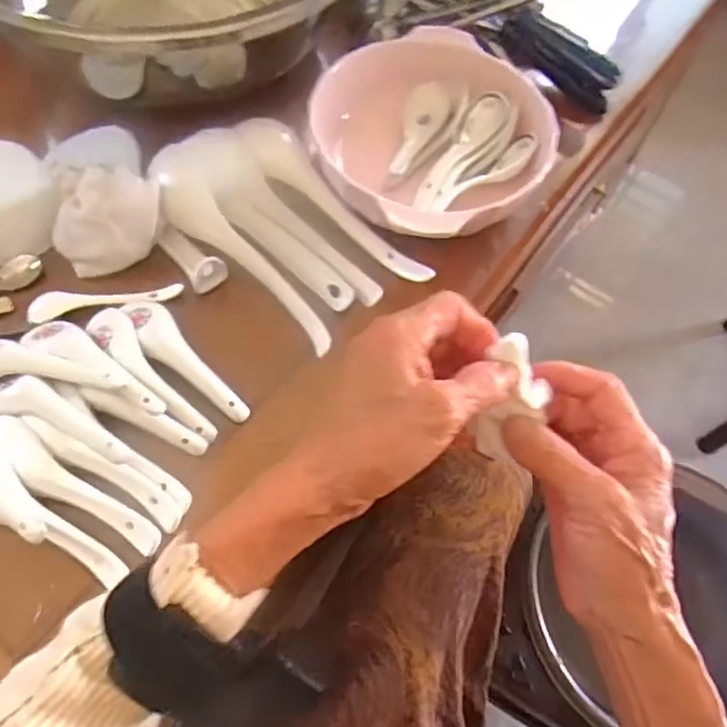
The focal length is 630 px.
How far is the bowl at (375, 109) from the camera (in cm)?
52.6
